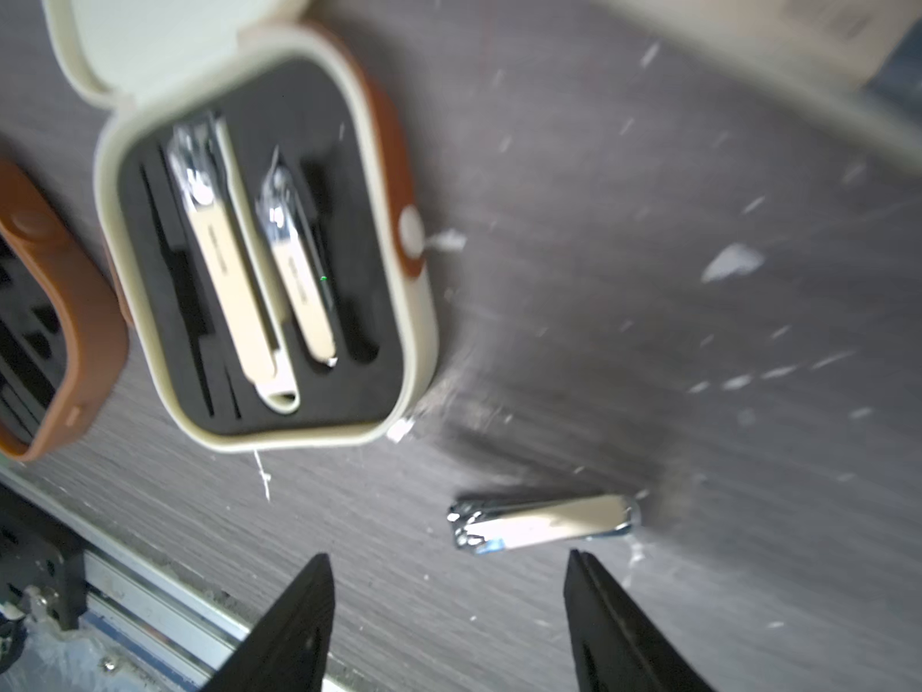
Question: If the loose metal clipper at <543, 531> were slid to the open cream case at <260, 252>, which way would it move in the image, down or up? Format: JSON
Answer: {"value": "up"}

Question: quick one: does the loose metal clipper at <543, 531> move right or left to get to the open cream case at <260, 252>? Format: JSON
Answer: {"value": "left"}

